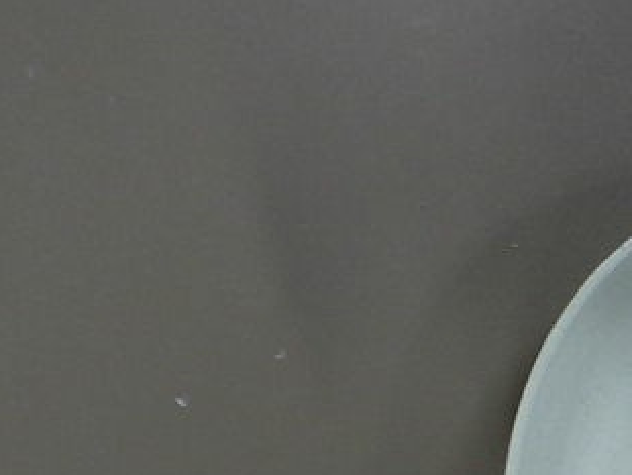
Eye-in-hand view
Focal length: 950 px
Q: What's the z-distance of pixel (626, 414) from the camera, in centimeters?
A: Approx. 27.7 cm
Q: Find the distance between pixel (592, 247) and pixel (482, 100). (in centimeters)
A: Approx. 5.6 cm
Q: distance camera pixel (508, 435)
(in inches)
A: Approx. 10.8 in
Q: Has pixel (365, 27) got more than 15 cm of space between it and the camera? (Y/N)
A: Y
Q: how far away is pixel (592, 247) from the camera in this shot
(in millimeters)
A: Approx. 291 mm
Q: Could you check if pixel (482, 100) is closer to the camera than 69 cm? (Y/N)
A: Y
